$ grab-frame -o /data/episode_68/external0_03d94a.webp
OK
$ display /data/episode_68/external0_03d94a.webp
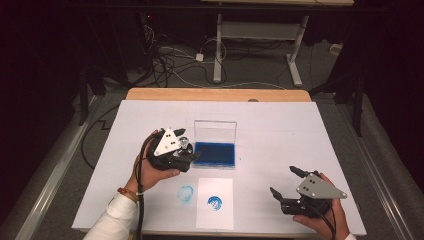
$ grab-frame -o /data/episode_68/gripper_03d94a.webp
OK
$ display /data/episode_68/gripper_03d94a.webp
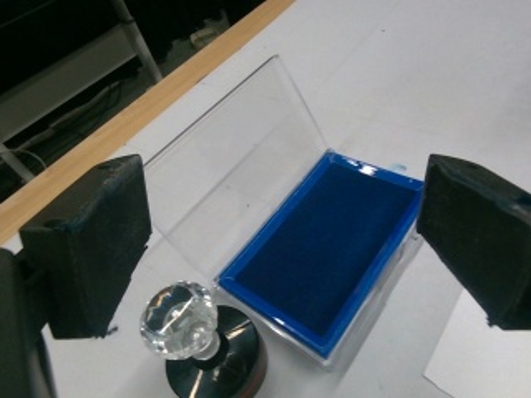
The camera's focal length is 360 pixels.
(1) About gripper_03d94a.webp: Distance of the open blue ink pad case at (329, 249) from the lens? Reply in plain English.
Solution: As far as I can tell, the open blue ink pad case at (329, 249) is 225 mm from the camera.
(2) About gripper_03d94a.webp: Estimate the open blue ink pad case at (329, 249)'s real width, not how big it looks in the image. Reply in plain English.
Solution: The real width of the open blue ink pad case at (329, 249) is roughly 84 mm.
